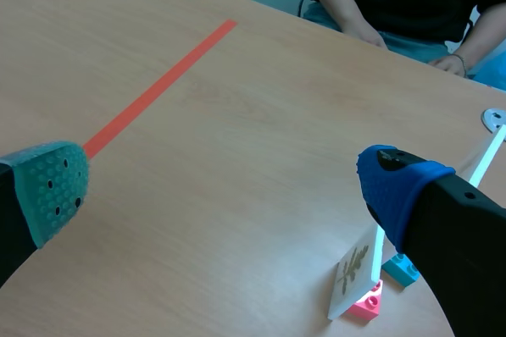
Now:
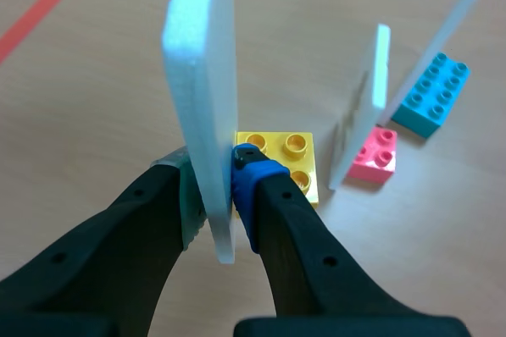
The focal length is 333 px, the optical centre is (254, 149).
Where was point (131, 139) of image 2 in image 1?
[182, 249]
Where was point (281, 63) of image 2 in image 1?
[302, 205]
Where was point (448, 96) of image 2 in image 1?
hidden
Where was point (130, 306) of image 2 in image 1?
on the gripper
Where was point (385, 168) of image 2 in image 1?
[372, 310]
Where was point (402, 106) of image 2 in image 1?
[390, 261]
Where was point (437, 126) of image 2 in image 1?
[413, 281]
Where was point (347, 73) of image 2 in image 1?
[350, 221]
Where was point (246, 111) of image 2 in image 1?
[272, 241]
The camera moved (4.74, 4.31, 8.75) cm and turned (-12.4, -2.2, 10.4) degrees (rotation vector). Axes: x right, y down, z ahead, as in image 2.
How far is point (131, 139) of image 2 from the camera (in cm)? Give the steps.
In image 1: (182, 249)
Lens distortion: small
With the camera's turn undone = (182, 249) rotated by (12.4, 2.2, -10.4) degrees = (210, 184)
Disparity in x = 210 − 131 = 79 px
Pixels from centre = 210 − 254 = -44 px
Depth = (focal length × move right − pixels from centre × move ahead) / disparity = (333 × 4.74 − (-44) × 8.75) / 79 = (1578.42 − (-385)) / 79 = 1963.42 / 79 = 24.9 cm
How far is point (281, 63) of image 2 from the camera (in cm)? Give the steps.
In image 1: (302, 205)
Lens distortion: small
With the camera's turn undone = (302, 205) rotated by (12.4, 2.2, -10.4) degrees = (317, 122)
Disparity in y = 122 − 63 = 59 px
Pixels from centre = 122 − 149 = -27 px
Depth = (focal length × move down − pixels from centre × move ahead) / disparity = (333 × 4.31 − (-27) × 8.75) / 59 = (1435.23 − (-236.25)) / 59 = 1671.48 / 59 = 28.3 cm
